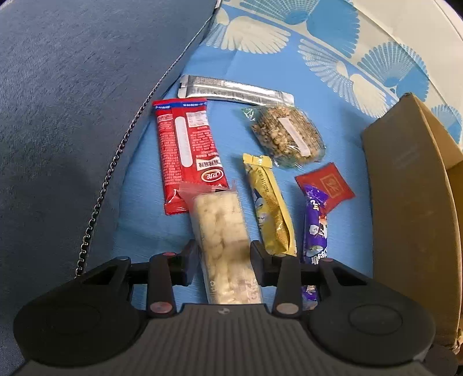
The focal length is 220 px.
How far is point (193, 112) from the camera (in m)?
0.227
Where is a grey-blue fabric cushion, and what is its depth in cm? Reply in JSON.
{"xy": [79, 65], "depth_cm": 8.1}
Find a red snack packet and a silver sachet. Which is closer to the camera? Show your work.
Red snack packet: pixel (190, 158), depth: about 20.8 cm
Silver sachet: pixel (193, 86), depth: about 24.9 cm
Comparison: 20.8 < 24.9
Closer: red snack packet
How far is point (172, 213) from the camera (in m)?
0.191
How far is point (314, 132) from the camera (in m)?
0.244
